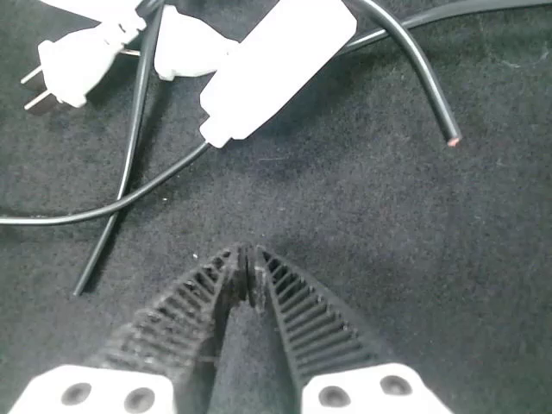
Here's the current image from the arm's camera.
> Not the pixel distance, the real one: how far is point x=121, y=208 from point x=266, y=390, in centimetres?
The distance is about 7.8 cm.
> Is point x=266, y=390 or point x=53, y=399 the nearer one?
That's point x=53, y=399.
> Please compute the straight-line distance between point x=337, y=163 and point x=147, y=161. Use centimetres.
The distance is about 6.8 cm.
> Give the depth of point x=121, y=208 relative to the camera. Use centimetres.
Depth: 13.5 cm.
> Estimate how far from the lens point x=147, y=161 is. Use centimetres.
Maybe 14.0 cm.
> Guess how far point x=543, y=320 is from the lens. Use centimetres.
Depth: 12.6 cm.
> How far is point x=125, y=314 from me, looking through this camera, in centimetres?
It's about 13.6 cm away.
